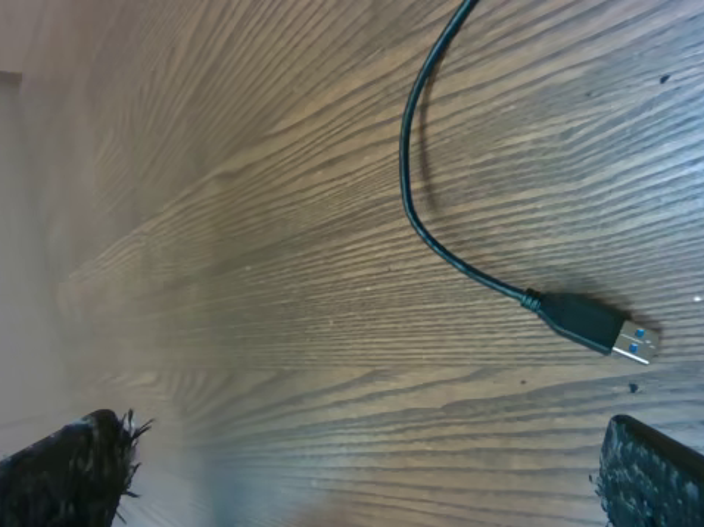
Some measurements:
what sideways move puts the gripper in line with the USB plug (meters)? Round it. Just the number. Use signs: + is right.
0.08
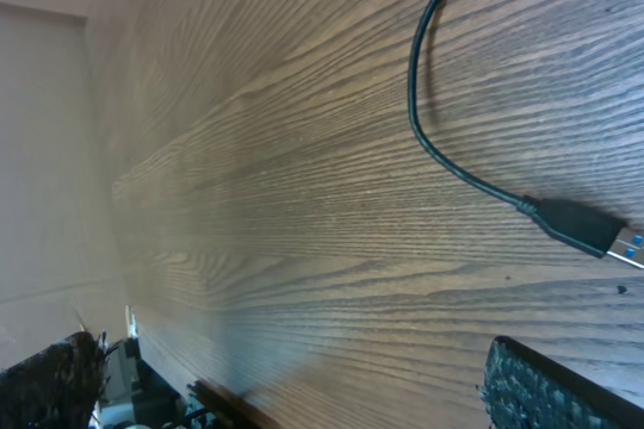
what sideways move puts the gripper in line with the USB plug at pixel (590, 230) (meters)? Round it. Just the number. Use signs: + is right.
0.12
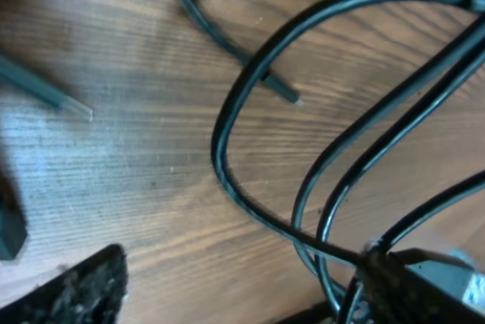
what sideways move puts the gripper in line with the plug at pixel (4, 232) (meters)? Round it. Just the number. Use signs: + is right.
-0.09
